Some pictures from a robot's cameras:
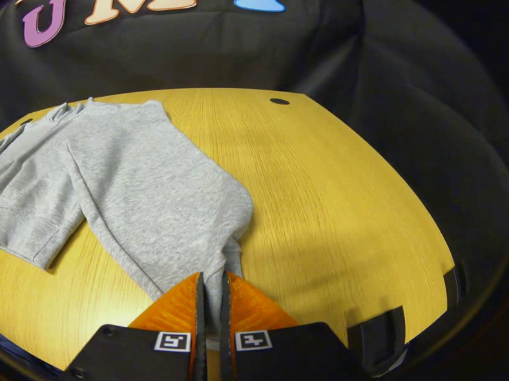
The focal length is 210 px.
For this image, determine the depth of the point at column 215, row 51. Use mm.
504 millimeters

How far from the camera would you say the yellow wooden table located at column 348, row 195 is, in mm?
270 millimeters

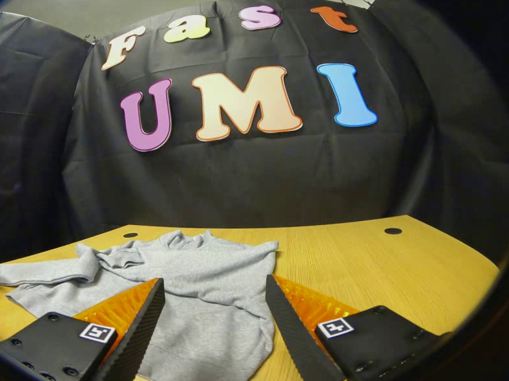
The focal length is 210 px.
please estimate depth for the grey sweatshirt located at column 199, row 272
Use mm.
357 millimeters

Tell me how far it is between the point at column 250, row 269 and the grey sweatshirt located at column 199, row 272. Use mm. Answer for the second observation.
98 millimeters

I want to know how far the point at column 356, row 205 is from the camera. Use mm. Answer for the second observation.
660 millimeters

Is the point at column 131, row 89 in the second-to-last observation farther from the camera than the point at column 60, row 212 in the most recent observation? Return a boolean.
False

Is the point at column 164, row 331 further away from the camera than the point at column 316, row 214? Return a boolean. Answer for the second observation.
False

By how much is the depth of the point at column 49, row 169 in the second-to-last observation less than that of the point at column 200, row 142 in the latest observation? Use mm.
519 millimeters

